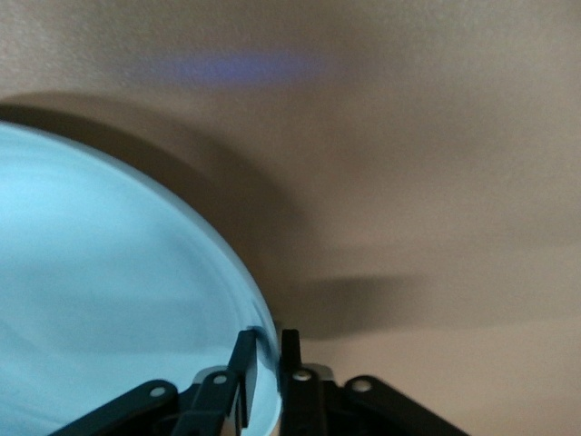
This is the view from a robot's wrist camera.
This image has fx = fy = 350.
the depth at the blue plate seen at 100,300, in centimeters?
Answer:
About 15.9 cm.
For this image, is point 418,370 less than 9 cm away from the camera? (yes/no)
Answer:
No.
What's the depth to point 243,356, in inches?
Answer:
Maybe 5.3 in.
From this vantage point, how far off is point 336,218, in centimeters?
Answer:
13.3 cm or so.
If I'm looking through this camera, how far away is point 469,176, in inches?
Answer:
Roughly 4.8 in from the viewpoint.
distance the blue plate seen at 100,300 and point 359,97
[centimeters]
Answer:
roughly 14.0 cm
